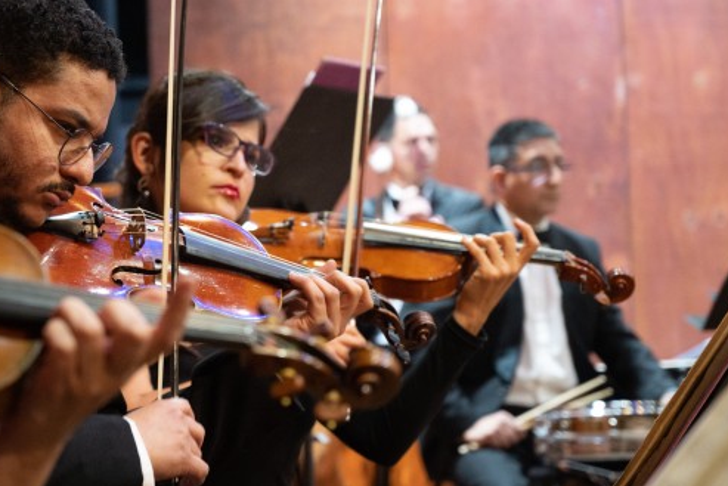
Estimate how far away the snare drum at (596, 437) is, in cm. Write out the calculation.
Edge pixels: (532, 430), (654, 424)
Physical size ≈ 32.8 cm
Size in the image = √((654 - 532)² + (430 - 424)²) = 122 px
Focal length ≈ 1410 px
Distance from the camera = focal length × physical size / size in the image = 1410 × 32.8 / 122 = 379.1 cm
